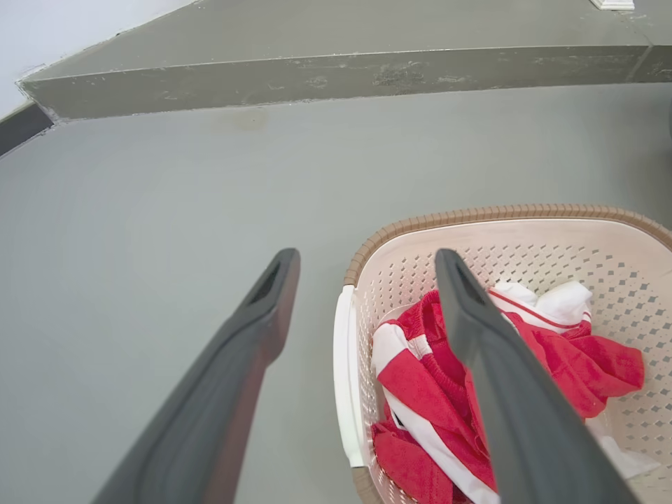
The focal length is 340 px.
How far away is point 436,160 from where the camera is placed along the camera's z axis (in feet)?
1.56

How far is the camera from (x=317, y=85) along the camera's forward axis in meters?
0.53

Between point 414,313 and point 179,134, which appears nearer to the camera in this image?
point 414,313

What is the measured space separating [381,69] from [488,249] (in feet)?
1.15

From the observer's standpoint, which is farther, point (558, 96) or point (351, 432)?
point (558, 96)

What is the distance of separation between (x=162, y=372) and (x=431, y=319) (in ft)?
0.92

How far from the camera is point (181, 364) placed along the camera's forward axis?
14.33 inches

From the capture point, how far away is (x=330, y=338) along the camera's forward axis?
0.37 meters

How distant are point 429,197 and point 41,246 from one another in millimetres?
507

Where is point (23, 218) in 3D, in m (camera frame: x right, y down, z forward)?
(-0.427, -0.045, 0.469)

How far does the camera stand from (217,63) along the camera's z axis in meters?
0.49

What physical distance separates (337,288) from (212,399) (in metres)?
0.33

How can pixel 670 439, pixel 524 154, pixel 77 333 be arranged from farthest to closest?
pixel 524 154, pixel 77 333, pixel 670 439

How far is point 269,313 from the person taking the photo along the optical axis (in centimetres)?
8.2

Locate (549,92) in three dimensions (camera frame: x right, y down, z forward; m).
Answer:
(0.358, -0.269, 0.535)

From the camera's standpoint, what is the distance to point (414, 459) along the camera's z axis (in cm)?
26.6

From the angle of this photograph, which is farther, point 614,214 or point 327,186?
point 327,186

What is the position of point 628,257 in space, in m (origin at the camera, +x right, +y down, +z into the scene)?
(0.256, 0.006, 0.279)

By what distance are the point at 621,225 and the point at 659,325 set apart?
92 millimetres

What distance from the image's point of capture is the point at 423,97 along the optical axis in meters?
0.54

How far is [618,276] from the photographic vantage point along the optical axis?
11.60 inches

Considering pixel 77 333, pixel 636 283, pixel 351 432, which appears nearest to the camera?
pixel 351 432

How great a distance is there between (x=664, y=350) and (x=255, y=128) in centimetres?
55.2
